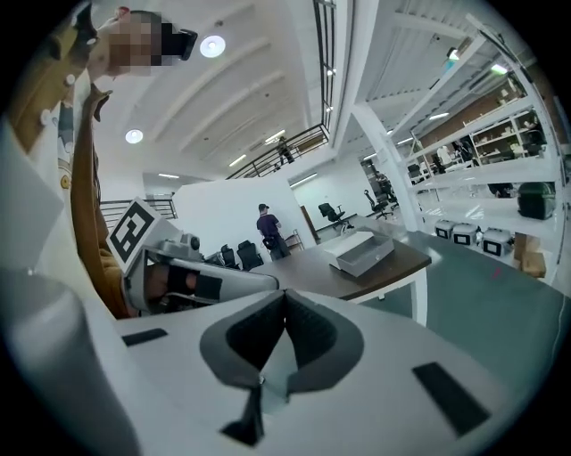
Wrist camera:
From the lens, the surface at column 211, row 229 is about 3.8 m away.
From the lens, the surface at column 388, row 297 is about 1.1 m away.
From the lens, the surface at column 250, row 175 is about 5.3 m away.
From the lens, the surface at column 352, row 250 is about 0.6 m away.
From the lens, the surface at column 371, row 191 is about 5.2 m away.
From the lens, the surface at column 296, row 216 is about 3.2 m away.
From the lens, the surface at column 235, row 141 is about 6.3 m away.
